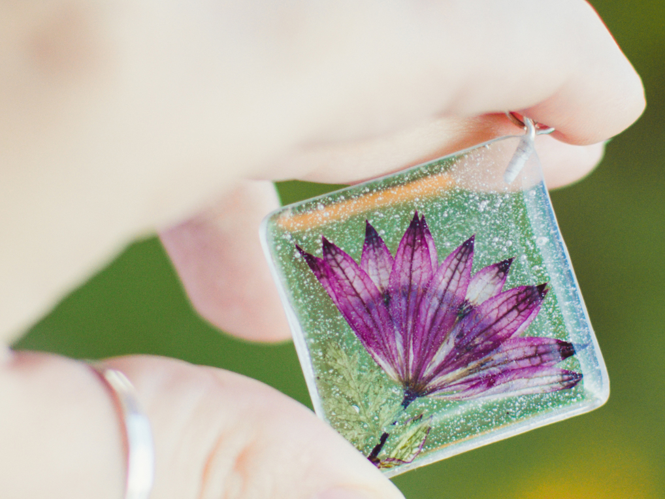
how far apart the square resin pendant near 438,307 and the silver ring near 132,464
A) 4.7 centimetres B) 8.5 centimetres
A) 4.7 centimetres
Under 10 centimetres from the camera, the square resin pendant near 438,307?
A) Yes B) No
B) No
How far does the camera sit from the silver ring near 132,464?
A) 28.6 centimetres B) 15.8 centimetres
B) 15.8 centimetres
